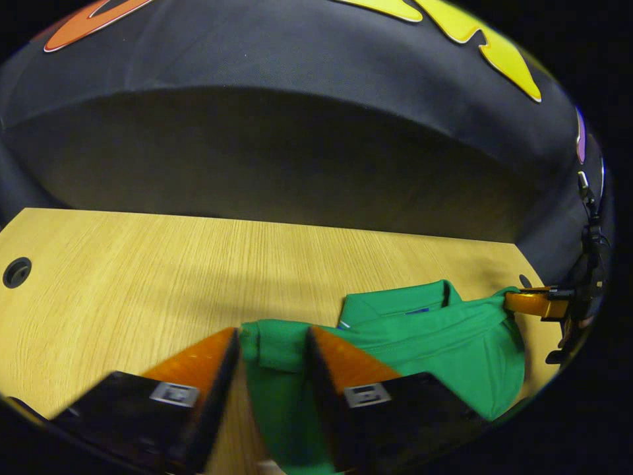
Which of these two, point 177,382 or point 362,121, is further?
point 362,121

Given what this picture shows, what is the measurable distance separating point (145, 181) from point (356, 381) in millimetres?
260

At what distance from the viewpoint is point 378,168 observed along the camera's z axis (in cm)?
20.4

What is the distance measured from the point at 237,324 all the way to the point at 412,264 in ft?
0.768

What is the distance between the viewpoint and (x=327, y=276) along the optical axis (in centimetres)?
21.8

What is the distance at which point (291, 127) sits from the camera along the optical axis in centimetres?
15.4

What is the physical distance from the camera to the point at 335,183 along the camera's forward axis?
0.214 metres

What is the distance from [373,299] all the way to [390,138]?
0.180 meters

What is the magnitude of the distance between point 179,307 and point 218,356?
0.301ft

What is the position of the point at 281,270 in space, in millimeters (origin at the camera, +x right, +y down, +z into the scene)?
(-35, 38, 211)

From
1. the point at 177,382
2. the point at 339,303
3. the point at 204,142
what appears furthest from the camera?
the point at 339,303

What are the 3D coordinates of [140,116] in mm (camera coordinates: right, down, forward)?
(-142, -122, 103)

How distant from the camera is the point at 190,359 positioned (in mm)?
79

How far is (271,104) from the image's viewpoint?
0.441 ft

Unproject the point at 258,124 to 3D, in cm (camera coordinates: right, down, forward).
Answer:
(-4.3, -10.6, 14.5)

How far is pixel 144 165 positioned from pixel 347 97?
0.202 meters

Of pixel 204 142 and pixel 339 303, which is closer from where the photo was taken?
pixel 204 142

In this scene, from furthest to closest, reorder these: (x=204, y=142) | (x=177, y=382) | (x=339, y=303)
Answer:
(x=339, y=303) → (x=204, y=142) → (x=177, y=382)

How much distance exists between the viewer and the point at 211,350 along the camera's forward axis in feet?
0.306

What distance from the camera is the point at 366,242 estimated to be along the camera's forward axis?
272 millimetres

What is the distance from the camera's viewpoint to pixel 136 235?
0.616ft

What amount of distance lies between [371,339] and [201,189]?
23.1 centimetres

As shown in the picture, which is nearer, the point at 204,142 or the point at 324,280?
the point at 204,142
